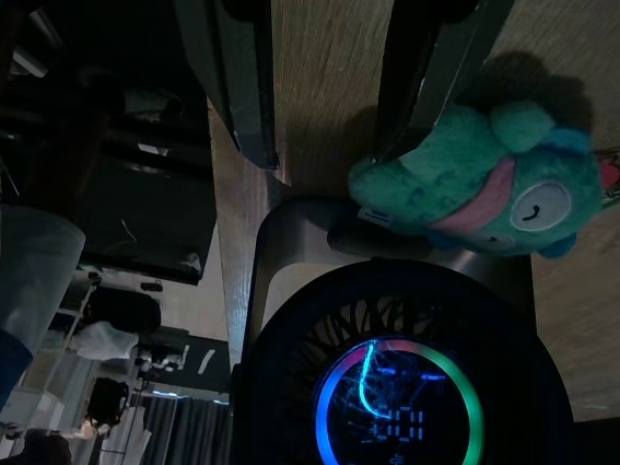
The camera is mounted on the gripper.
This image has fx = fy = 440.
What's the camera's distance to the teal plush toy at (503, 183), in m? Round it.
The distance from the camera to the teal plush toy at (503, 183) is 0.18 metres.
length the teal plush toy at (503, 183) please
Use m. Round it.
Lengthwise, the teal plush toy at (503, 183) comes in at around 0.10 metres.
